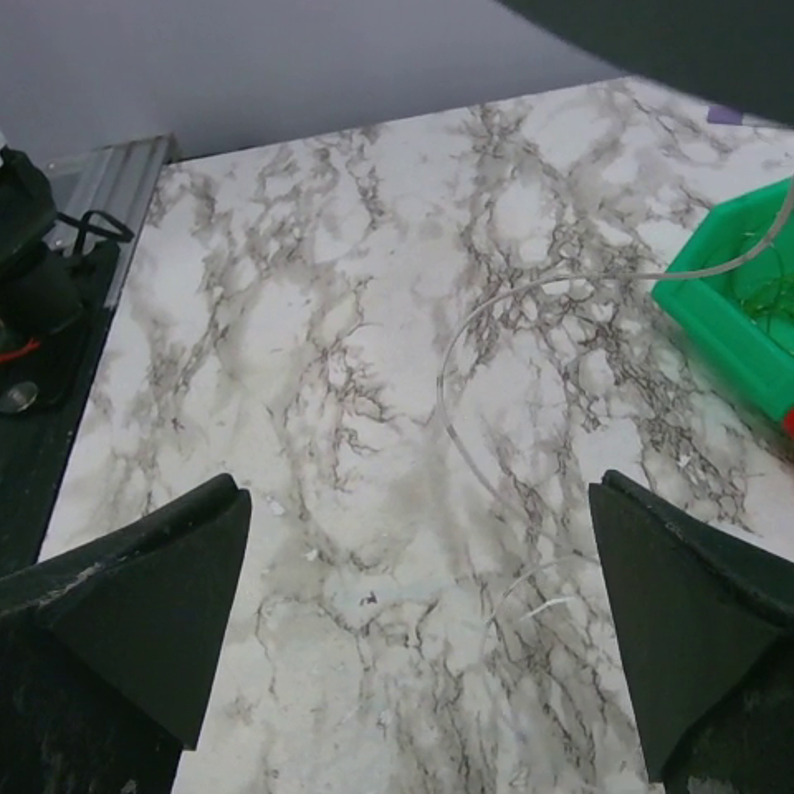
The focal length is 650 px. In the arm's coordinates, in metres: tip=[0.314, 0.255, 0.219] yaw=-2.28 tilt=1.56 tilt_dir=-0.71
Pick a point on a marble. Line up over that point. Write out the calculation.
Marble: at (306, 277)
Spot straight below the gripper: (479, 720)
Gap right in the picture ≈ -0.126 m
Gap up in the picture ≈ 0.344 m
Picture right, in the arm's axes = (cos(yaw), sin(yaw)) = (cos(-2.28), sin(-2.28)) = (-0.651, -0.759)
Picture up, in the arm's axes = (-sin(yaw), cos(yaw)) = (0.759, -0.651)
Move = gap right × picture right + gap up × picture up = -0.126 × (-0.651, -0.759) + 0.344 × (0.759, -0.651) = (0.343, -0.128) m
Goal = tip + move = (0.314, 0.255) + (0.343, -0.128) = (0.657, 0.127) m
Distance to move = √(0.343² + (-0.128)²) = 0.366 m
Lined up before moving (within 0.02 m)? 0.366 ≥ 0.02, so no
